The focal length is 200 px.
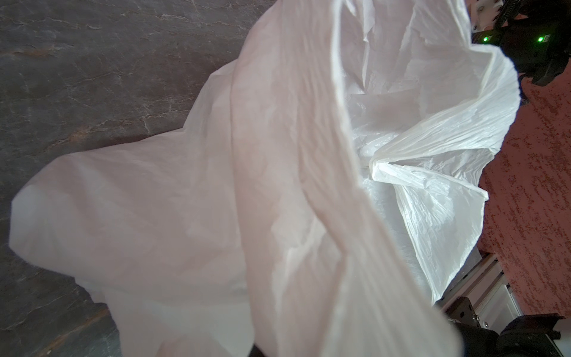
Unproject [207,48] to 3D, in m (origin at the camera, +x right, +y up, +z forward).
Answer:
(-0.122, 0.193, 0.322)

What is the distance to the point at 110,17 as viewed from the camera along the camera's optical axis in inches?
10.53

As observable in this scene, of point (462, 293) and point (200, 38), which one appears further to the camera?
point (462, 293)

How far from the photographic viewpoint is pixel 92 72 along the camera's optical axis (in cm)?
23.8

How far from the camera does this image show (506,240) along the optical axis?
506mm

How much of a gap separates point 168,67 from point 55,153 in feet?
0.529

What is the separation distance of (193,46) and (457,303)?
2.129 ft

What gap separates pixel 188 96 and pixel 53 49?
0.464ft

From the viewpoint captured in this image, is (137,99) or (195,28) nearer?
(137,99)

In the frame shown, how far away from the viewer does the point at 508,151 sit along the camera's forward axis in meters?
0.481

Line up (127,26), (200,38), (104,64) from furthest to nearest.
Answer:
1. (200,38)
2. (127,26)
3. (104,64)

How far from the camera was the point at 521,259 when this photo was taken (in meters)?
0.488

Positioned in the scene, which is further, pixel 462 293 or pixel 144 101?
pixel 462 293

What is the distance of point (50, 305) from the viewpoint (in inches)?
6.72

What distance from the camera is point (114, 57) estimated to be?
0.254 metres

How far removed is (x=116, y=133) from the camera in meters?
0.230

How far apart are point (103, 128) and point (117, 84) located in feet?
0.193

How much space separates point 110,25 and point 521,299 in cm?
97.7

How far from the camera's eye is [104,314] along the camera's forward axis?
0.183 metres

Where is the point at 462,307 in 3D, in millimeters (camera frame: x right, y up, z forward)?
(352, -239, 394)

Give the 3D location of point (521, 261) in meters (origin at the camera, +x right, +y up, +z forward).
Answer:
(0.581, -0.192, 0.488)

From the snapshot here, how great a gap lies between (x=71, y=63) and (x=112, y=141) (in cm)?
10.0

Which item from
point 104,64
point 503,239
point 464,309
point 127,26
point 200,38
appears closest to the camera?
point 104,64
